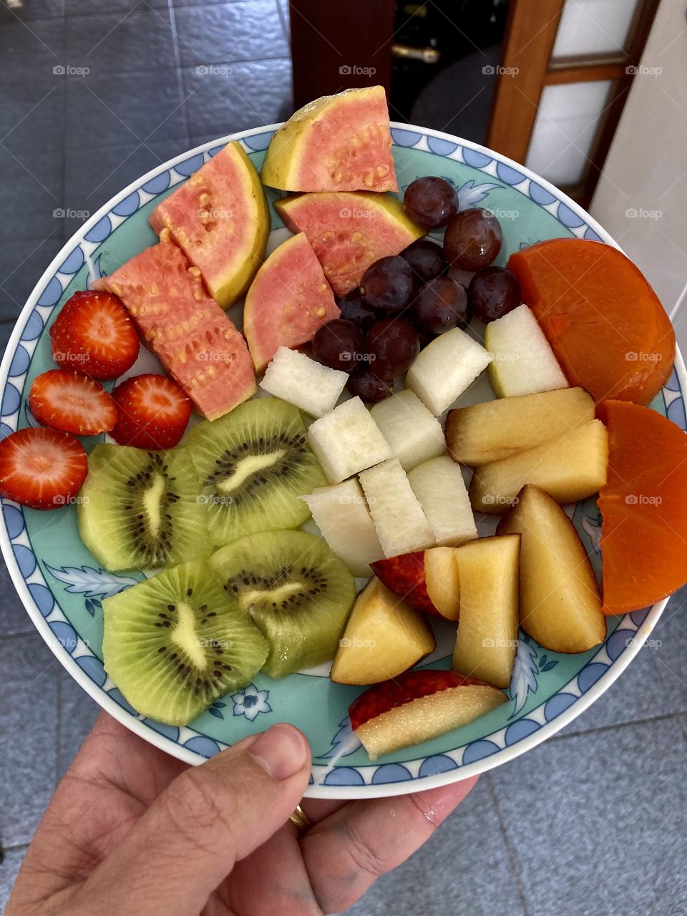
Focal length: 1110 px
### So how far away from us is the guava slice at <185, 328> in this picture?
13.8 inches

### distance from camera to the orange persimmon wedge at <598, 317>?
13.3 inches

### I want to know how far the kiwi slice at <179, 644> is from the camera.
12.5 inches

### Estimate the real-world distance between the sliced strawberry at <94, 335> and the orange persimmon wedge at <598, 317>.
6.0 inches

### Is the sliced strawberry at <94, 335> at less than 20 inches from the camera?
yes

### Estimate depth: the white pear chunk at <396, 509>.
12.9 inches

